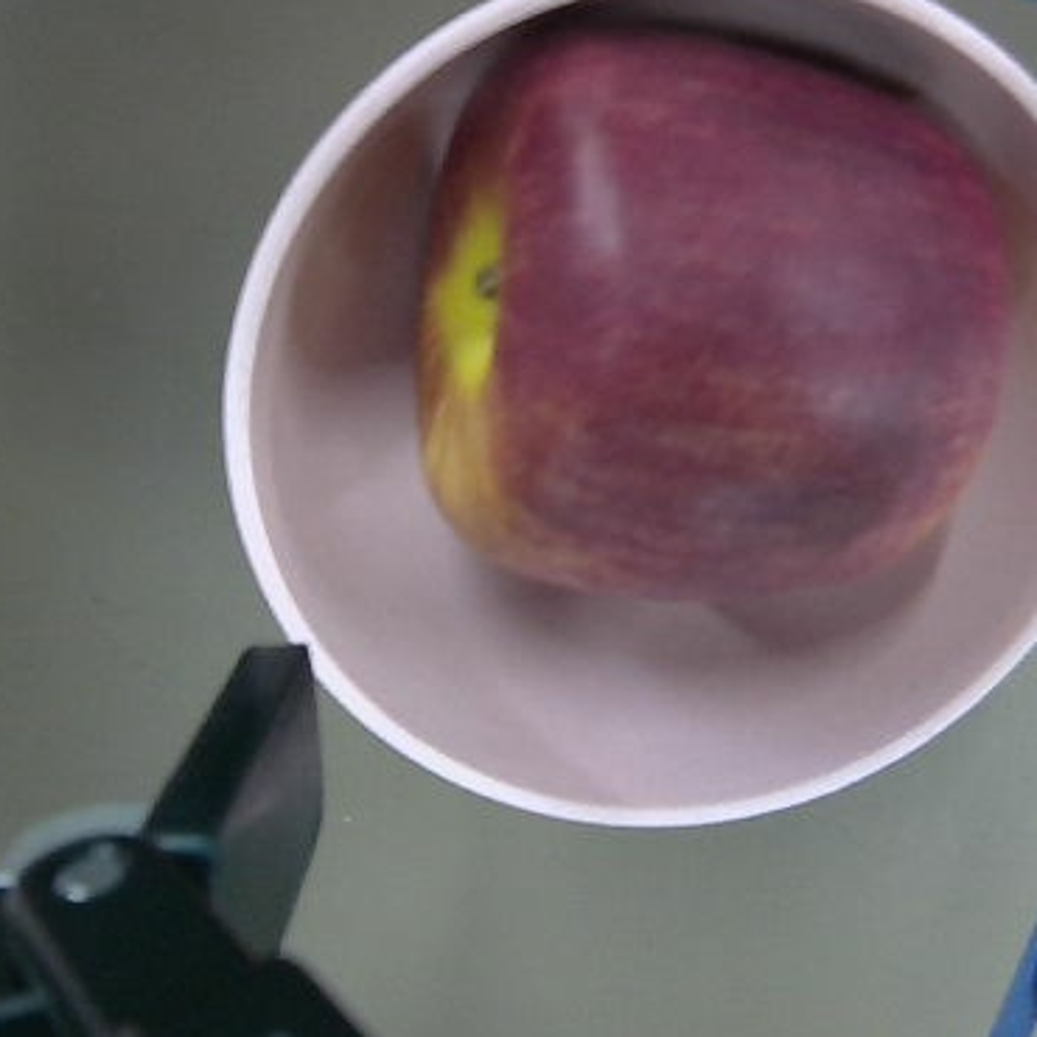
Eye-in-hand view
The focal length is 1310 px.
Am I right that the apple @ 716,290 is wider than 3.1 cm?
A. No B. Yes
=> B. Yes
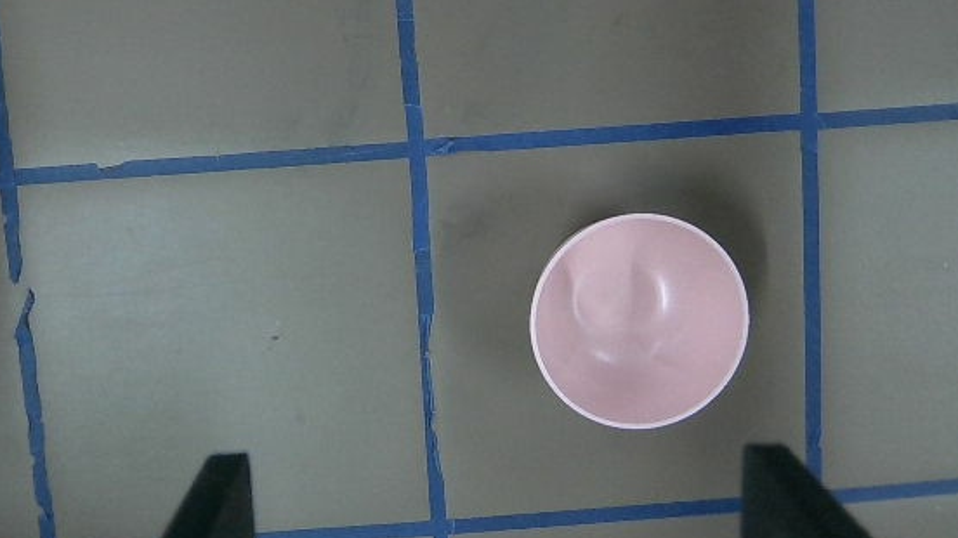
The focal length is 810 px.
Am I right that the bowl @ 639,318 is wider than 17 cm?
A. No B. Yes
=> A. No
